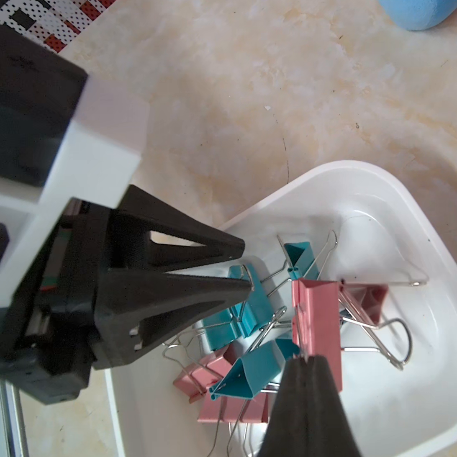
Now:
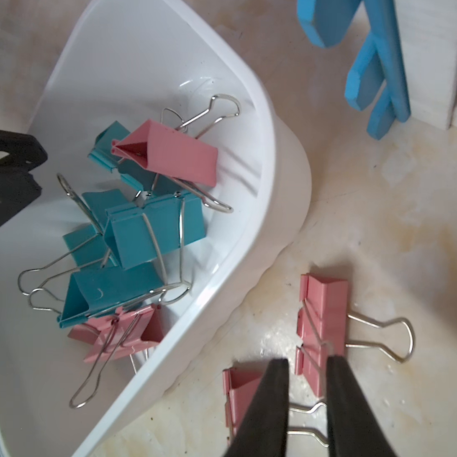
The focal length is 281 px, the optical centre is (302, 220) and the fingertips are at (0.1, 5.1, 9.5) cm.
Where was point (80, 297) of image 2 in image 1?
[245, 384]
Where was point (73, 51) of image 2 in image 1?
[287, 193]
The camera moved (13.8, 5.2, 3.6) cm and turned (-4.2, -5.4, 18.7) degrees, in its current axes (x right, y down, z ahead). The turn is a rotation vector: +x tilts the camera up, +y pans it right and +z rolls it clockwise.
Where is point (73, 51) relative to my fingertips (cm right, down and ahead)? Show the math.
Match in image 1: (287, 193)
Lens distortion: small
With the camera's turn undone = (287, 193) rotated by (4.2, 5.4, -18.7) degrees = (302, 174)
Disparity in x = 302 - 73 = 229 px
Pixels from centre = 302 - 302 = 0 px
Depth = (focal length * move right - pixels from centre * move ahead) / disparity = (281 * 13.8 - 0 * 3.6) / 229 = (3877.8 - 0) / 229 = 3877.8 / 229 = 16.9 cm
Right of the camera ≈ -13.9 cm
Down from the camera ≈ -9.5 cm
From the fingertips = (right, down, depth) - fingertips = (-13.9, -9.5, 16.9) - (0.1, 5.1, 9.5) = (-14.0, -14.6, 7.4) cm
Would closing now pinch that exact spot? no
